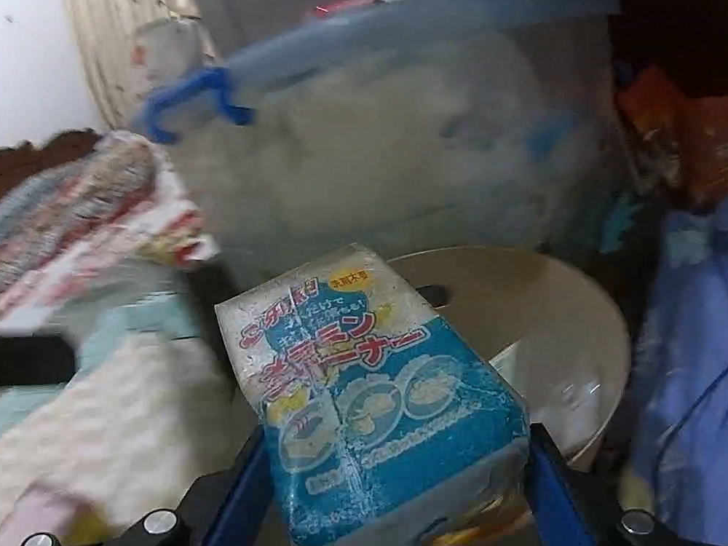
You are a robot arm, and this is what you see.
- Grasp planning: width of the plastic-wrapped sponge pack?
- 0.06m
